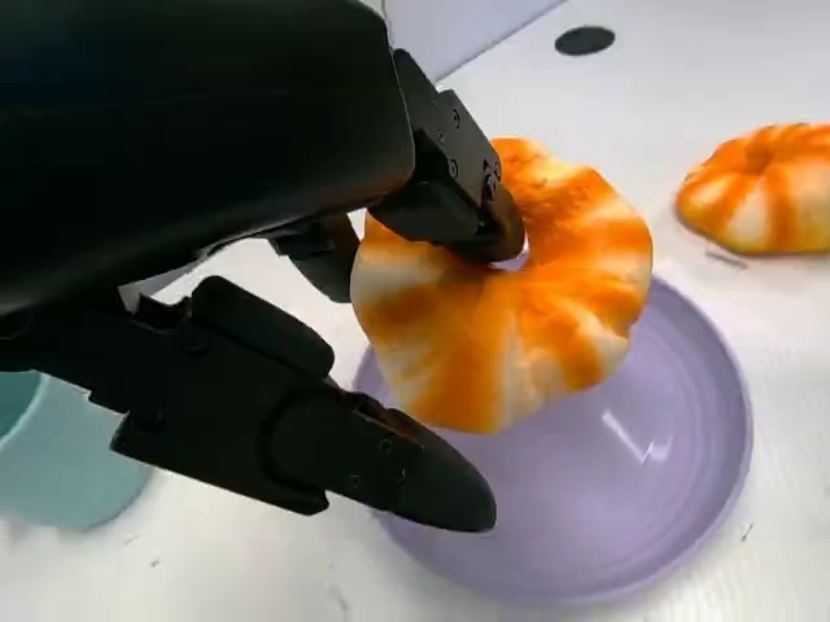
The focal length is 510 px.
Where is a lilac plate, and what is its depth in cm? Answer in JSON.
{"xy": [615, 480], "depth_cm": 25.1}
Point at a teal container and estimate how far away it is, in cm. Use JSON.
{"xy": [65, 480], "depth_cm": 26.8}
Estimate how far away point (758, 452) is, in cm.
24.6
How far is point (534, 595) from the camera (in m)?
0.21
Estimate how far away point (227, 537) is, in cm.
28.4
